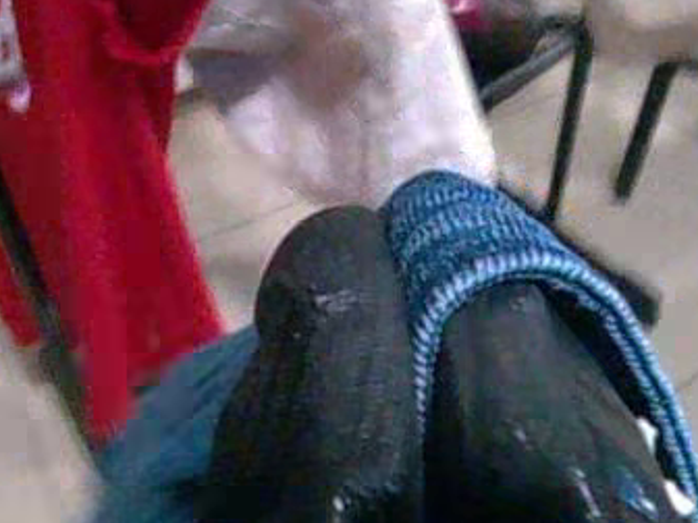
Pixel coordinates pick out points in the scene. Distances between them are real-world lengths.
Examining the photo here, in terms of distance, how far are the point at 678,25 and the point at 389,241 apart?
2.710 feet

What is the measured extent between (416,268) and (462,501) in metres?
0.02

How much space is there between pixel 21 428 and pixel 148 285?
0.42 m

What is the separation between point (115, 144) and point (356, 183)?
185mm

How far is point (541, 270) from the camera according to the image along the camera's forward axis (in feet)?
0.24

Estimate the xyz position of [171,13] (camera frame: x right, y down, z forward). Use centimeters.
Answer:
(-9.6, -13.5, 44.9)

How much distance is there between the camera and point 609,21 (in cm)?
83.0

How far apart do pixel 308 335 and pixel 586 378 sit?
2.2 cm

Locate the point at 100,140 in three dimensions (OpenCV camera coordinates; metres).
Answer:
(-0.156, -0.076, 0.526)

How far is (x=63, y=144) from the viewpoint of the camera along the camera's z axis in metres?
0.54

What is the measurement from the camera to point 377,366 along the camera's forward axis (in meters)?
0.06

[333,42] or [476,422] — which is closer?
[476,422]

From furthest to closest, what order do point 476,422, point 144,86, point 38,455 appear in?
point 38,455 → point 144,86 → point 476,422

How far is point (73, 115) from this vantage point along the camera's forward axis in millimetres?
513

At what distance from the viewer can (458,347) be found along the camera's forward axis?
0.226 ft

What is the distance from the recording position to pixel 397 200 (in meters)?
0.09

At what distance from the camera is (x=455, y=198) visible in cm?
8.4

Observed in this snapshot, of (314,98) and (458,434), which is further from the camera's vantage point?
(314,98)

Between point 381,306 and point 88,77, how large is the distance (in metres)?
0.47

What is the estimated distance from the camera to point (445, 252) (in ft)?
0.25

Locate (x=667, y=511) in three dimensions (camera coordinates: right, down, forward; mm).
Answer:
(22, 18, 62)

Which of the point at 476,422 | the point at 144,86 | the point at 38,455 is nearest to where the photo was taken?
the point at 476,422

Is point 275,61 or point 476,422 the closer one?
point 476,422
